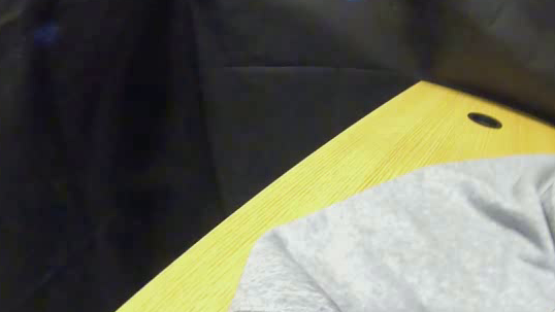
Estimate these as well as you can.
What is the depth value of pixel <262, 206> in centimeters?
25.0 cm.

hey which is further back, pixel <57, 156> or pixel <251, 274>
Pixel <57, 156>.

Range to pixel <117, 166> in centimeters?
45.7 cm.

